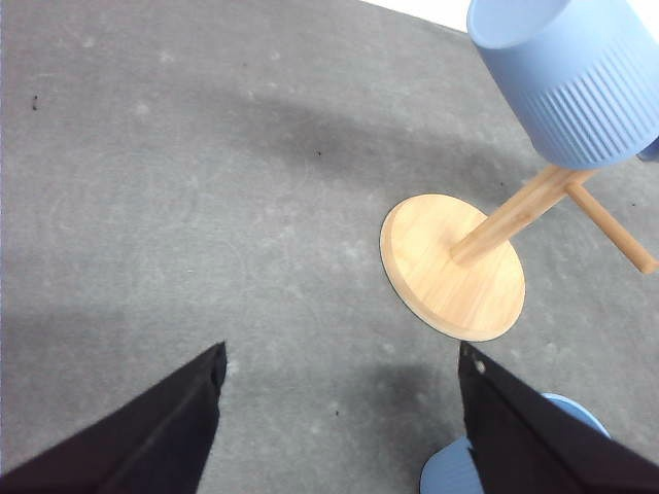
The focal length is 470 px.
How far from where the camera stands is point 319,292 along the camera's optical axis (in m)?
0.38

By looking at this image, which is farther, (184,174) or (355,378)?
(184,174)

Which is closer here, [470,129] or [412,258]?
[412,258]

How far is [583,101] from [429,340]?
0.23m

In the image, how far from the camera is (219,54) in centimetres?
47.7

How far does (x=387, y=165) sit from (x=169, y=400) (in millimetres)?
418

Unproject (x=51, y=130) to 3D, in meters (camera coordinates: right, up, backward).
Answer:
(-0.223, 0.089, -0.360)

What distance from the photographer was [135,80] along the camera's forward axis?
0.42 meters

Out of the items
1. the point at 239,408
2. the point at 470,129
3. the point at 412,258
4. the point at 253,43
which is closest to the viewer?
the point at 239,408

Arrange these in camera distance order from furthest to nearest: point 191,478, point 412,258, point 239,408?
point 412,258 → point 239,408 → point 191,478

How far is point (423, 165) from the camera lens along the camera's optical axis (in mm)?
511

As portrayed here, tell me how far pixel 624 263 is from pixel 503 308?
0.23 meters

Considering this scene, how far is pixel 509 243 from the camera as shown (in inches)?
18.86

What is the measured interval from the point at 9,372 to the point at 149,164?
18.0 centimetres

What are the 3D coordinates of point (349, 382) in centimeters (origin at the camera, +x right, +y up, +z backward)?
(0.5, -10.1, -34.8)

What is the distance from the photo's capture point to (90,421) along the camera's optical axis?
0.27 meters

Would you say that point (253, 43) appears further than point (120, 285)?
Yes

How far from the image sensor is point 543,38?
212 mm

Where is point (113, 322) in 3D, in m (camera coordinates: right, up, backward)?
(-0.149, -0.050, -0.306)

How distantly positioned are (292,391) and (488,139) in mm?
410

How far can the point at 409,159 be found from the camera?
1.664 feet

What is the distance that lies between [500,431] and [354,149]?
407 millimetres

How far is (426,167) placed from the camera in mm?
511
